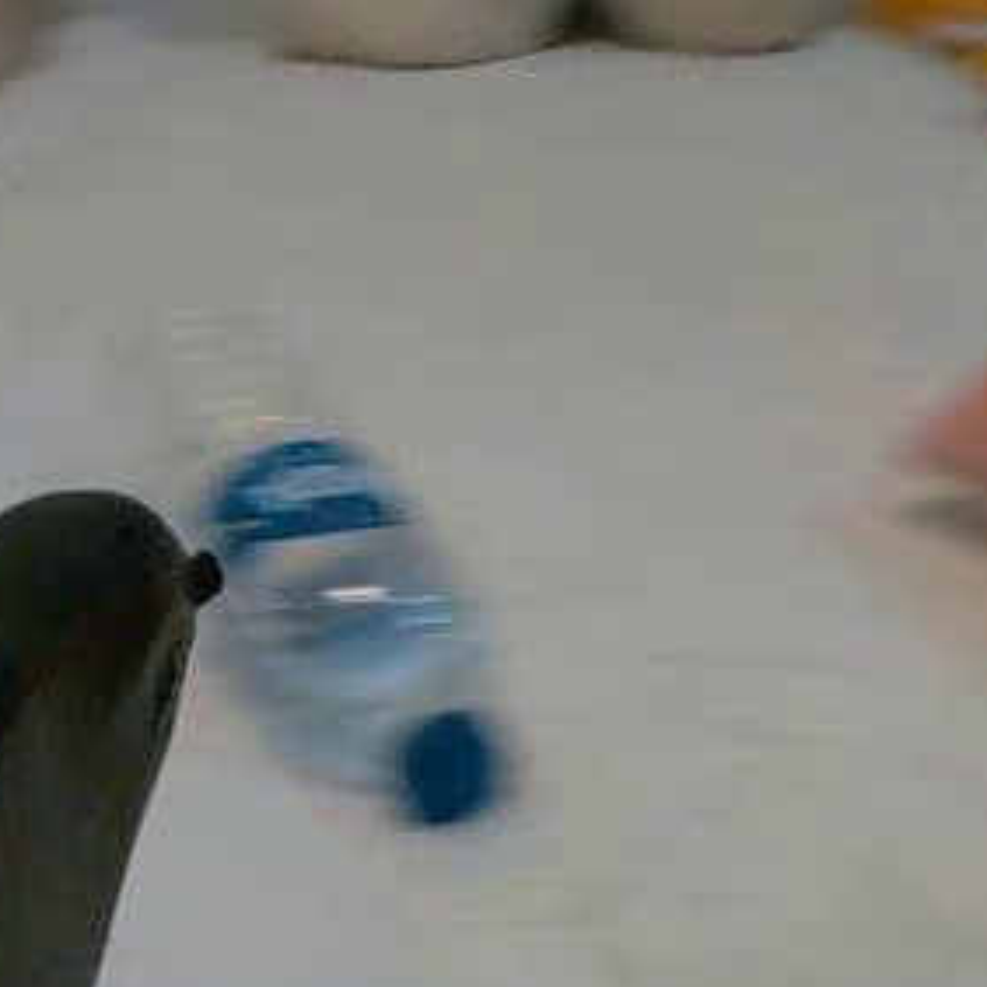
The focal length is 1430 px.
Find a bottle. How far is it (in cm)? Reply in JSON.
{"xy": [351, 645], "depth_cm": 38.2}
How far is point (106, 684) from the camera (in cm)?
8.7
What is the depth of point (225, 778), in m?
0.352
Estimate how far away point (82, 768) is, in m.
0.082
